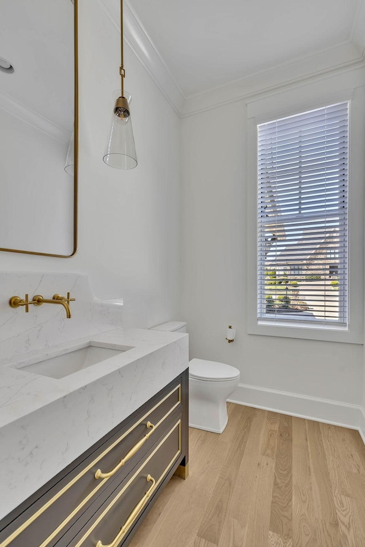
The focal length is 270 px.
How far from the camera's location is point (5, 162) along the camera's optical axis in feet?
3.68

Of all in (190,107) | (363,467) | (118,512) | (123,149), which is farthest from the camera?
(190,107)

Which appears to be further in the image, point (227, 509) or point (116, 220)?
point (116, 220)

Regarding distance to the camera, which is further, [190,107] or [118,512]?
[190,107]

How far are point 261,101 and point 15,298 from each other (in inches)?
96.5

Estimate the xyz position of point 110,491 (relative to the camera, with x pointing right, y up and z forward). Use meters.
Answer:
(-0.25, -0.74, 0.93)

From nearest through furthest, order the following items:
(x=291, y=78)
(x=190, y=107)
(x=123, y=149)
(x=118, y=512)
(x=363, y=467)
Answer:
(x=118, y=512), (x=123, y=149), (x=363, y=467), (x=291, y=78), (x=190, y=107)

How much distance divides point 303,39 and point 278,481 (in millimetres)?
2963

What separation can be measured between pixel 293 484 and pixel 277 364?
3.01ft

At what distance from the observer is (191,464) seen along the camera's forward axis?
1.63 metres

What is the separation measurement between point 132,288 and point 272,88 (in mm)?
2060

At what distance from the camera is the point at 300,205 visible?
7.39 feet

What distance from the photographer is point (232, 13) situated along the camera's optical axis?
6.03 feet

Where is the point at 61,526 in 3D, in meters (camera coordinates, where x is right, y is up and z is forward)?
(-0.33, -0.69, 0.74)

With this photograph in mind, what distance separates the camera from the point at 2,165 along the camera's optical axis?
1.11 meters

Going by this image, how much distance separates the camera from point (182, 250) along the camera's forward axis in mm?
2707

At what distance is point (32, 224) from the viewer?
48.9 inches

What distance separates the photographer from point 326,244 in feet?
7.09

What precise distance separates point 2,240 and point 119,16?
170cm

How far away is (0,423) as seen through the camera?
0.57 m

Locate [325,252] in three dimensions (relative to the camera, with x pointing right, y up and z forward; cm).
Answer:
(113, 17, 216)

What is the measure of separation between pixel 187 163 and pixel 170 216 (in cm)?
62

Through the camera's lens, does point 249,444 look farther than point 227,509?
Yes
